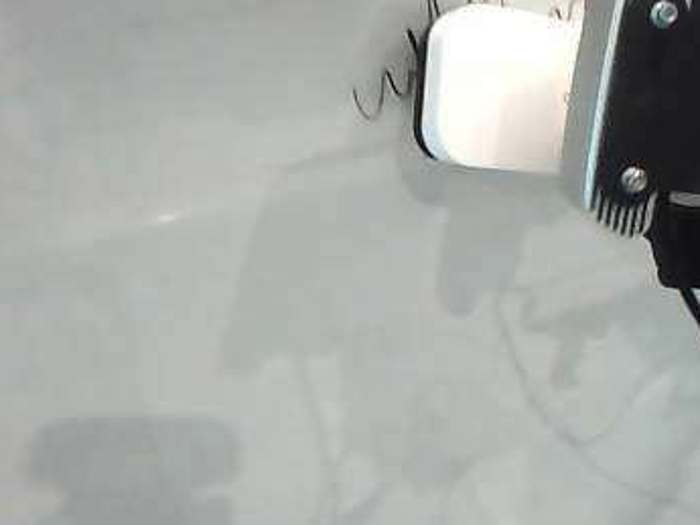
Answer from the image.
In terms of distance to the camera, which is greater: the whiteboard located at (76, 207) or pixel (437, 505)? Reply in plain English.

The farther one is pixel (437, 505).

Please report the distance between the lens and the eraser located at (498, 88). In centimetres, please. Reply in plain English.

Roughly 37.9 centimeters from the viewpoint.

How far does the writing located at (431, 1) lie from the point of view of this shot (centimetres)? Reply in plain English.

It's about 36.3 centimeters away.

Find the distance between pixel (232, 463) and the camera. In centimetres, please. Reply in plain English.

Around 43.0 centimeters.

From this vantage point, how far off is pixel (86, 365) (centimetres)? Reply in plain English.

Looks like 38.2 centimeters.

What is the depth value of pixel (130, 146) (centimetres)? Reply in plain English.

34.9 centimeters.

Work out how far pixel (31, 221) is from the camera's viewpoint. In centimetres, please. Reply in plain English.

Somewhere near 34.9 centimeters.

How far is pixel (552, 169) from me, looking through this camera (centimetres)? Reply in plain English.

40.4 centimeters from the camera.

